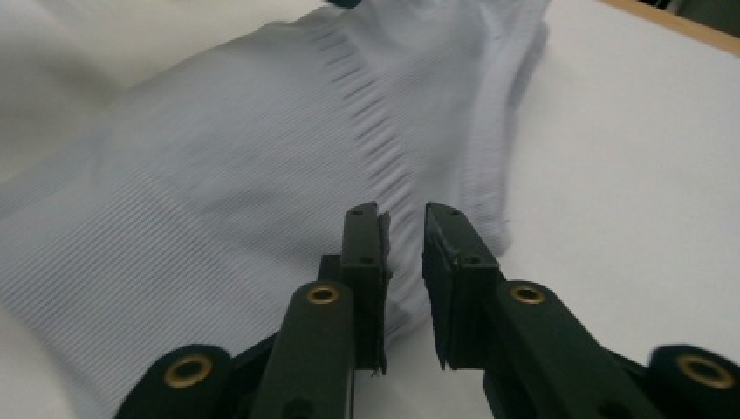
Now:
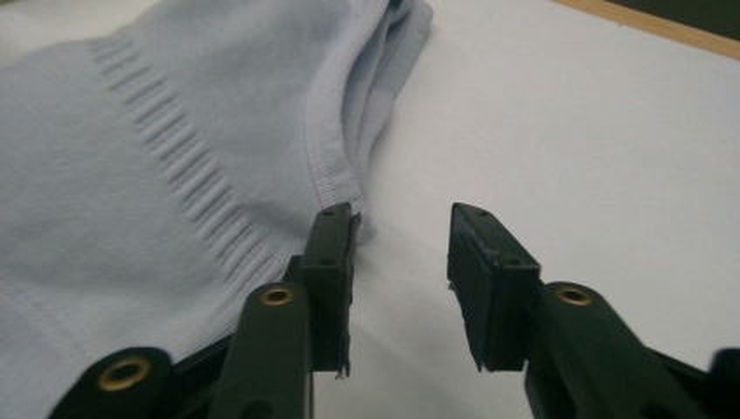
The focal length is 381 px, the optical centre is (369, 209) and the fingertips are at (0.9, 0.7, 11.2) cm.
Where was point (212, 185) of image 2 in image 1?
[399, 187]
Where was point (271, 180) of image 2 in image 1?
[435, 193]
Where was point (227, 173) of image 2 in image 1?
[411, 179]
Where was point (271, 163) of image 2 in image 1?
[441, 175]
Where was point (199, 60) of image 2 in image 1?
[399, 65]
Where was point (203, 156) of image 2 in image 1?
[397, 159]
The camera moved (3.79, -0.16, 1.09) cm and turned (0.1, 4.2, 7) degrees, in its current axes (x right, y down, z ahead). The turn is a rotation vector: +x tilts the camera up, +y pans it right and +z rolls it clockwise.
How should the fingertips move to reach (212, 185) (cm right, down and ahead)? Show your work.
Same point in image 1: (399, 187)
Lens distortion: small
Without the rotation = (399, 187) rotated by (-0.1, -4.2, -7) degrees = (368, 186)
Shift in x = 368 − 212 = 156 px
Pixels from centre = 368 − 369 = -1 px
Depth = (focal length × move right − pixels from centre × move ahead) / shift = (381 × 3.79 − (-1) × 1.09) / 156 = (1443.99 − (-1.09)) / 156 = 1445.08 / 156 = 9.3 cm
Right of the camera = (x − centre x) × depth / focal length = (212 − 369) × 9.3 / 381 = -3.8 cm
Down from the camera = (y − centre y) × depth / focal length = (185 − 209) × 9.3 / 381 = -0.6 cm
From the fingertips = (right, down, depth) − fingertips = (-3.8, -0.6, 9.3) − (0.9, 0.7, 11.2) = (-4.7, -1.3, -1.9) cm
Between the fingers? maybe
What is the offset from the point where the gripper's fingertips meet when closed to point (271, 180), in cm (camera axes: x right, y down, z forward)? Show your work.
Same point in image 1: (435, 193)
Lens distortion: small
Without the rotation = (435, 193) rotated by (-0.1, -4.2, -7) degrees = (404, 188)
Shift in x = 404 − 271 = 133 px
Pixels from centre = 404 − 369 = 35 px
Depth = (focal length × move right − pixels from centre × move ahead) / shift = (381 × 3.79 − 35 × 1.09) / 133 = (1443.99 − 38.15) / 133 = 1405.84 / 133 = 10.6 cm
Right of the camera = (x − centre x) × depth / focal length = (271 − 369) × 10.6 / 381 = -2.7 cm
Down from the camera = (y − centre y) × depth / focal length = (180 − 209) × 10.6 / 381 = -0.8 cm
From the fingertips = (right, down, depth) − fingertips = (-2.7, -0.8, 10.6) − (0.9, 0.7, 11.2) = (-3.6, -1.5, -0.6) cm
Between the fingers? maybe
